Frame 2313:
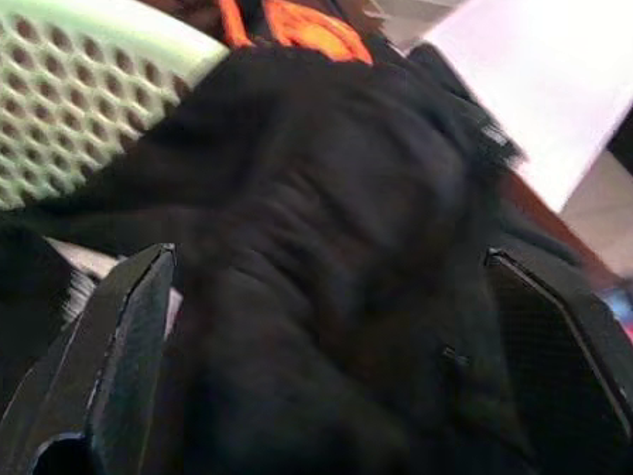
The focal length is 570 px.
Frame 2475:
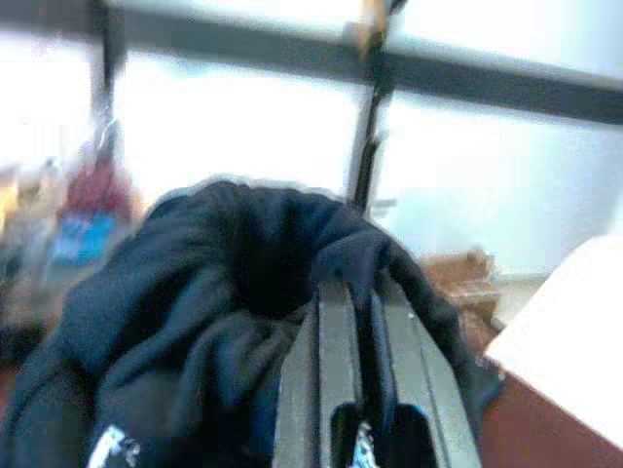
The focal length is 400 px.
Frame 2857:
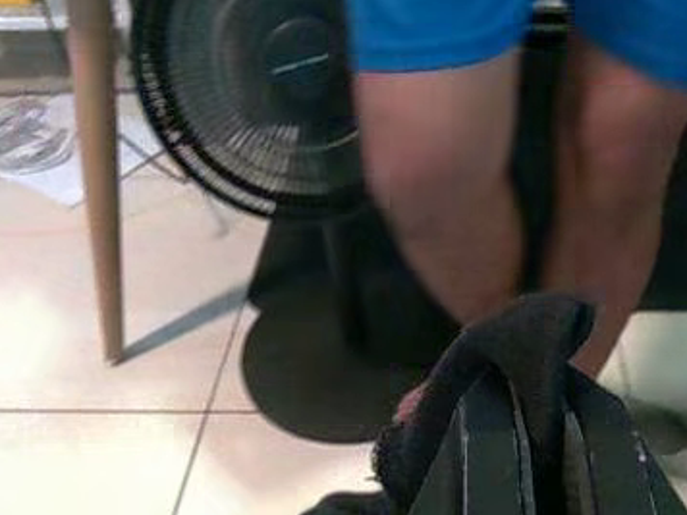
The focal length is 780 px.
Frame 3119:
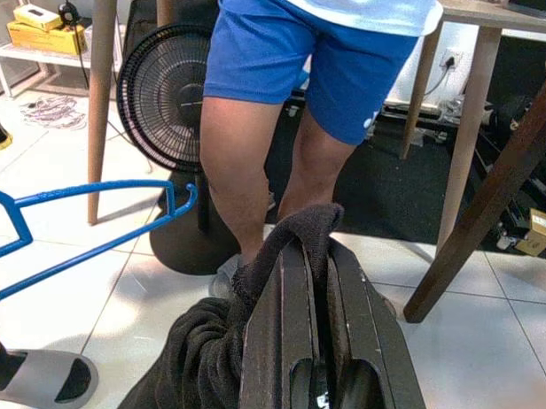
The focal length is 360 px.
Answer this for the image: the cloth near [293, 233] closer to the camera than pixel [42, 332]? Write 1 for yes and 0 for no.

1

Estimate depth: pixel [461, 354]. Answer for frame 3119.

That's 886 millimetres.

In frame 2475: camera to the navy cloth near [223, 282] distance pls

I'd estimate 115 millimetres.

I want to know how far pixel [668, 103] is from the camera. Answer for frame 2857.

573 millimetres.

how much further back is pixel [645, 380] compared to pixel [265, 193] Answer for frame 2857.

by 162 millimetres

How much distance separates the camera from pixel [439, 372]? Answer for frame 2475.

It's roughly 69 millimetres from the lens.

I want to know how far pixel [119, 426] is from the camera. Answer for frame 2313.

It's 75 millimetres away.

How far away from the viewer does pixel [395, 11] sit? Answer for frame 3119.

Roughly 507 millimetres.

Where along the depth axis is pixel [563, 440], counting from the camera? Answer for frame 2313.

Looks like 86 millimetres.

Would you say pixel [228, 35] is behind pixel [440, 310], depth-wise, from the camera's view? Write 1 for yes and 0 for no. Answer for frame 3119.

0

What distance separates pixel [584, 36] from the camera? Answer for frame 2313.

Estimated at 940 millimetres.

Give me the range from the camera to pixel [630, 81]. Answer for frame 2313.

Around 934 millimetres.

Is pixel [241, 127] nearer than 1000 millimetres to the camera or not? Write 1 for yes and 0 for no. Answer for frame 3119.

1

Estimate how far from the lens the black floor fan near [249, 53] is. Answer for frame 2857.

The camera is 786 millimetres from the black floor fan near [249, 53].

